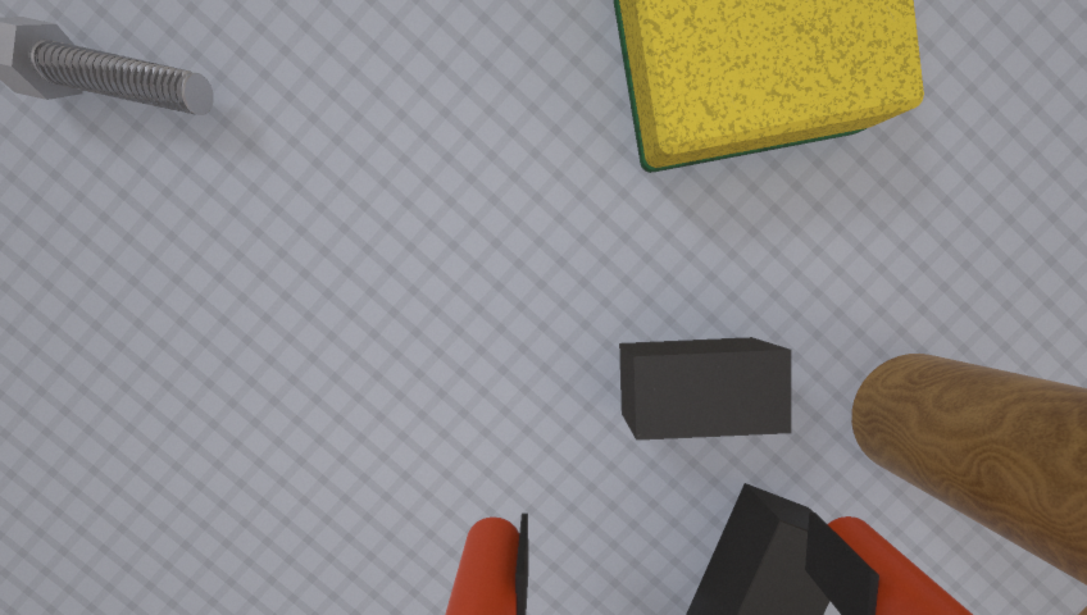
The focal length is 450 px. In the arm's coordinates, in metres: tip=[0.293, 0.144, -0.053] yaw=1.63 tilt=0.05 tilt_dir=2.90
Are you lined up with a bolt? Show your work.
Bolt: at (64, 65)
Going straight down, the gripper lands at: (631, 464)
Gap right in the picture ~ -0.163 m
Gap up in the picture ~ 0.124 m
Picture right, in the arm's axes = (cos(yaw), sin(yaw)) = (cos(1.63), sin(1.63)) = (-0.059, 0.998)
Picture up, in the arm's axes = (-sin(yaw), cos(yaw)) = (-0.998, -0.059)
Move = gap right * picture right + gap up * picture up = -0.163 * (-0.059, 0.998) + 0.124 * (-0.998, -0.059) = (-0.114, -0.170) m
Target = tip + move = (0.293, 0.144) + (-0.114, -0.170) = (0.179, -0.026) m
Distance to move = sqrt((-0.114)**2 + (-0.170)**2) = 0.205 m
Lined up (within 0.02 m)? 0.205 >= 0.02, so no
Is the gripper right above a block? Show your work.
Block: at (705, 388)
Going straight down, the gripper lands at: (631, 464)
Gap right in the picture ~ 0.016 m
Gap up in the picture ~ 0.032 m
Picture right, in the arm's axes = (cos(yaw), sin(yaw)) = (cos(1.63), sin(1.63)) = (-0.059, 0.998)
Picture up, in the arm's axes = (-sin(yaw), cos(yaw)) = (-0.998, -0.059)
Move = gap right * picture right + gap up * picture up = 0.016 * (-0.059, 0.998) + 0.032 * (-0.998, -0.059) = (-0.033, 0.014) m
Target = tip + move = (0.293, 0.144) + (-0.033, 0.014) = (0.260, 0.158) m
Distance to move = sqrt((-0.033)**2 + 0.014**2) = 0.036 m
Lined up (within 0.02 m)? 0.036 >= 0.02, so no
